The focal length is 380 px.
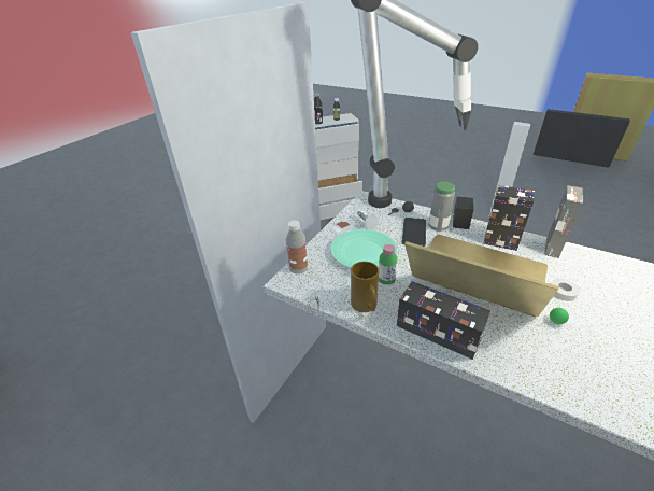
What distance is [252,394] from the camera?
156.4 cm

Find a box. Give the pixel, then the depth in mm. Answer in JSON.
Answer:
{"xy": [509, 216], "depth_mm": 1057}

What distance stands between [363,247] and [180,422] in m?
1.199

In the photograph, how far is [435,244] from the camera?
1.124 meters

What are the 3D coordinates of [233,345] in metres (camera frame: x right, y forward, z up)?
(-0.331, 1.345, -0.355)

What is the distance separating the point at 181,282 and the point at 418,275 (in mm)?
1823

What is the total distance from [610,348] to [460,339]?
1.116 ft

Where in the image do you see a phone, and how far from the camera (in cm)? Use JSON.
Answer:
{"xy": [414, 230], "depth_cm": 119.2}

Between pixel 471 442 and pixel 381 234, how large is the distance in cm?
102.0

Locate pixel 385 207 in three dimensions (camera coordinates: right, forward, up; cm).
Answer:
(20.6, 132.2, 13.3)

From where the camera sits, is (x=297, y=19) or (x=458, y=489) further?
(x=458, y=489)

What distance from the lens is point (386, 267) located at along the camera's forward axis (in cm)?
97.5

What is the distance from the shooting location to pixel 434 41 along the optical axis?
1052 mm

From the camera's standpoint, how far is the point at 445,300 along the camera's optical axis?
829mm

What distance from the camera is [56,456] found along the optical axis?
1568 mm

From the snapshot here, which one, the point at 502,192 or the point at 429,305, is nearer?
the point at 429,305

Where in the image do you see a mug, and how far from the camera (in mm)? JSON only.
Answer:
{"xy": [364, 286], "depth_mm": 882}

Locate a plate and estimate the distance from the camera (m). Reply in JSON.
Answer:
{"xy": [359, 247], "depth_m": 1.142}

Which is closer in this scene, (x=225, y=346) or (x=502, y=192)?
(x=502, y=192)

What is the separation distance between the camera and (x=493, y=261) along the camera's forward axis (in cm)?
105.6

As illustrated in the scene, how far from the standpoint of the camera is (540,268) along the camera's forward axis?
1.024 meters
